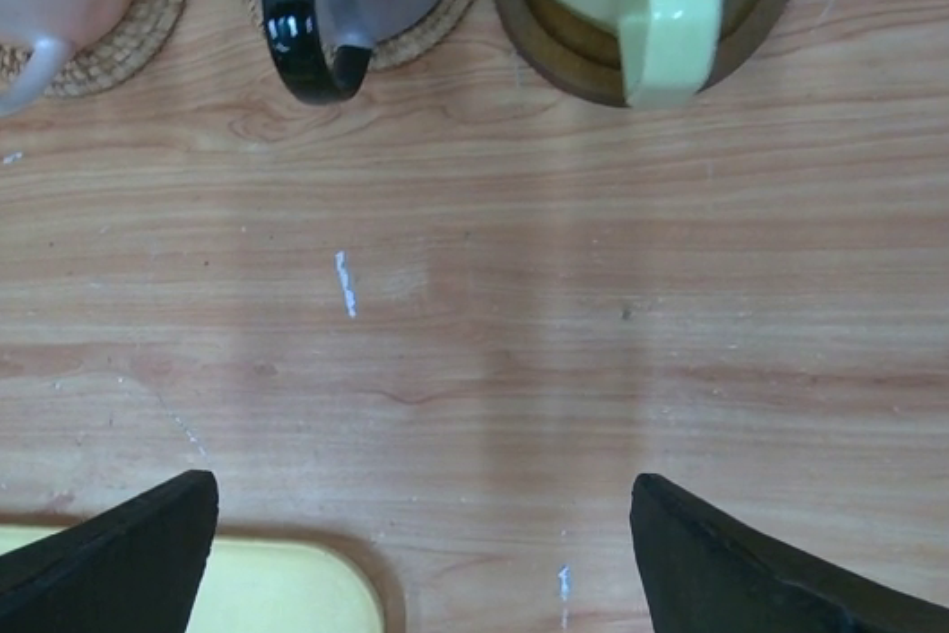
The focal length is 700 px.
Prompt: How much more must the gripper move forward for its fingers to be level with the tan woven coaster at (x=103, y=65)?
Response: Still 20.2 centimetres.

Prompt: Left/right offset of the tan woven coaster at (x=103, y=65) with respect to the end effector?
Response: 13.4 centimetres to the left to line up with the tan woven coaster at (x=103, y=65).

